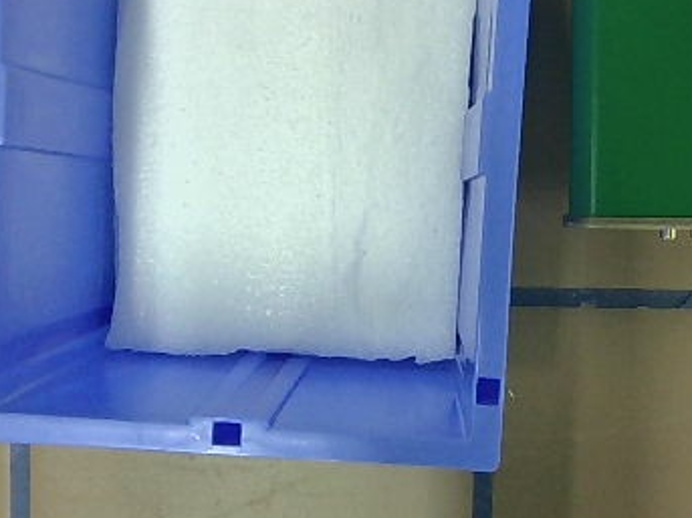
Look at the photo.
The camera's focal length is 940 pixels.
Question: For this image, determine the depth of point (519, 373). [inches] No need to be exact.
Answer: 19 inches

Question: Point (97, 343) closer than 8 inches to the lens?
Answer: no

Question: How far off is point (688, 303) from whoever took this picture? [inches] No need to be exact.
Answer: 19 inches

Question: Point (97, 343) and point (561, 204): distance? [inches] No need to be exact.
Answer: 9 inches

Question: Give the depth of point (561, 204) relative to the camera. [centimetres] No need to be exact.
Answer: 47 centimetres

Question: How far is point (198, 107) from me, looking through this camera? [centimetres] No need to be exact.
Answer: 45 centimetres

